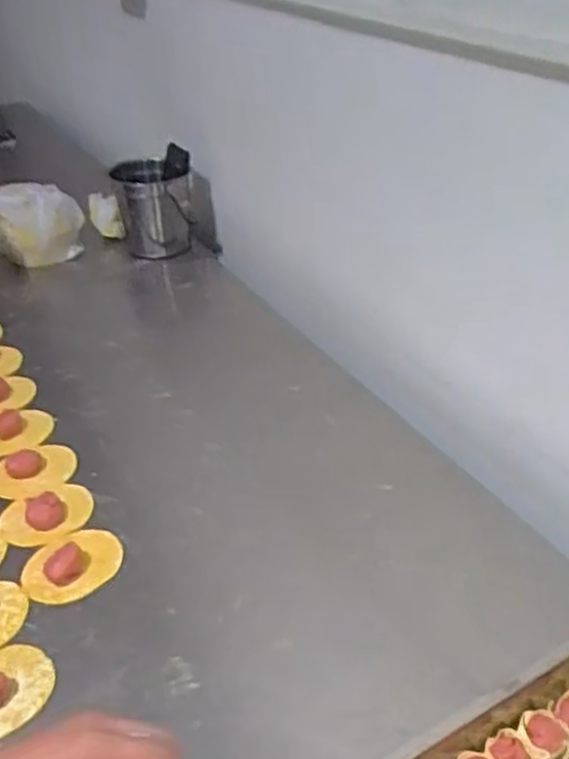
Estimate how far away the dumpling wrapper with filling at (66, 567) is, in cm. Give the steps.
Opposite edges: (25, 592), (120, 541)
True size ≈ 10.0 cm
Size in pixels = √((120 − 25)² + (592 − 541)²) = 108 px
Focal length ≈ 730 px
Distance = focal length × true size ÷ size in pixels = 730 × 10.0 ÷ 108 = 67.6 cm
